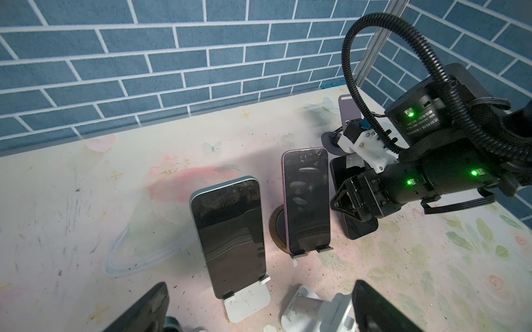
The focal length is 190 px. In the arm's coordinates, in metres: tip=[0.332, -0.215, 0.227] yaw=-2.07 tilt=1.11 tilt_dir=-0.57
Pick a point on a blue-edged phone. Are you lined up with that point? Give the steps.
Blue-edged phone: pixel (230, 235)
Going straight down, the gripper lands at: (238, 309)
Gap right in the image ≈ -0.019 m
Gap up in the image ≈ 0.056 m
Image right, in the arm's axes = (cos(yaw), sin(yaw)) = (cos(-2.07), sin(-2.07)) = (-0.479, -0.878)
Image up, in the arm's axes = (-sin(yaw), cos(yaw)) = (0.878, -0.479)
Move = gap right × image right + gap up × image up = -0.019 × (-0.479, -0.878) + 0.056 × (0.878, -0.479) = (0.058, -0.010) m
Goal = tip + move = (0.332, -0.215) + (0.058, -0.010) = (0.390, -0.225) m
Length of the move = √(0.058² + (-0.010)²) = 0.059 m
Lined up (within 0.02 m)? 0.059 ≥ 0.02, so no
